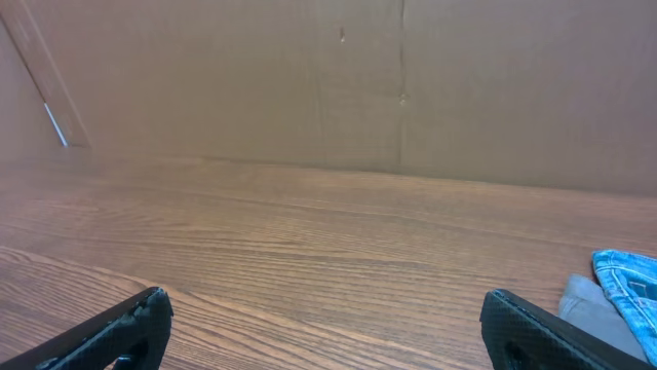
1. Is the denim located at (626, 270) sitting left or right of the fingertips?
Right, judging by the image.
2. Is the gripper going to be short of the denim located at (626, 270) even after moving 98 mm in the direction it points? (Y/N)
Y
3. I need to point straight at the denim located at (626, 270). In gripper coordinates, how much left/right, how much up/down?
Go 302 mm right and 146 mm down.
